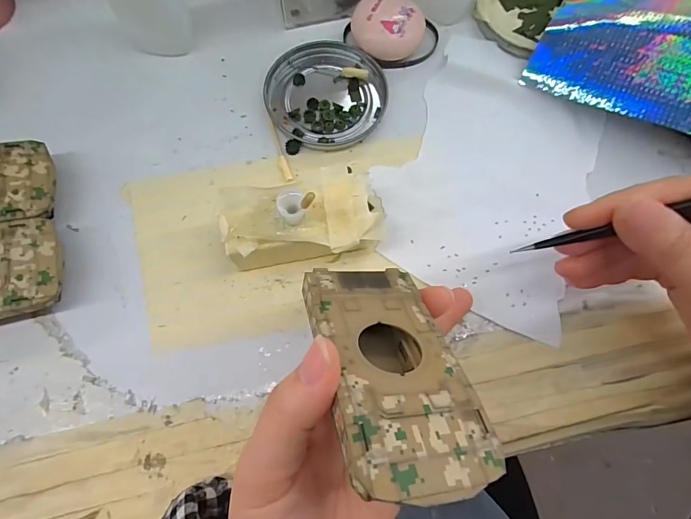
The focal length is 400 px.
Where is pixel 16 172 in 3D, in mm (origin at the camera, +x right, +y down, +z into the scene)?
(-186, -49, 228)

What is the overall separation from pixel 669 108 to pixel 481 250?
14.6 cm

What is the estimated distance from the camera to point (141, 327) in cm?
22.9

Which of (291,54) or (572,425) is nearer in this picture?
(572,425)

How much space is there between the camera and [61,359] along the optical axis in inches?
8.69

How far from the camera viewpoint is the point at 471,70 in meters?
0.278

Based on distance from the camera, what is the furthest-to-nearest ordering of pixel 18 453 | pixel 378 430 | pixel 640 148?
pixel 640 148, pixel 18 453, pixel 378 430

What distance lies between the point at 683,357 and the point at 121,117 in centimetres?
36.1

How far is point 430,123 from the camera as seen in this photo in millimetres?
267

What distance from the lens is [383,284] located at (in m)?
0.180

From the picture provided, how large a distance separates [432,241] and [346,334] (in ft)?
0.370

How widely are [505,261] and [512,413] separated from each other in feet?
0.279

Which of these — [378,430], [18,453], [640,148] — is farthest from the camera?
[640,148]

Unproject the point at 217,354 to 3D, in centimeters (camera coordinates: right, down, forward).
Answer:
(-7.2, 5.3, 22.6)

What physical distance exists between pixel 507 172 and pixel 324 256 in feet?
0.423

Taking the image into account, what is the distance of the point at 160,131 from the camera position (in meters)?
0.263

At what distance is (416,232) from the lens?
9.70 inches

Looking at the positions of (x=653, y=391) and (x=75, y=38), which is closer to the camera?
(x=653, y=391)

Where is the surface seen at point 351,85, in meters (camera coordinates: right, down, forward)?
(0.004, -0.118, 0.274)

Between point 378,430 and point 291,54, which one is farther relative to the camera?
point 291,54

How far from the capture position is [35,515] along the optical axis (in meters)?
0.197

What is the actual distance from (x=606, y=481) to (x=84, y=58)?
118.4 centimetres

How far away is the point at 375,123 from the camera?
266 millimetres
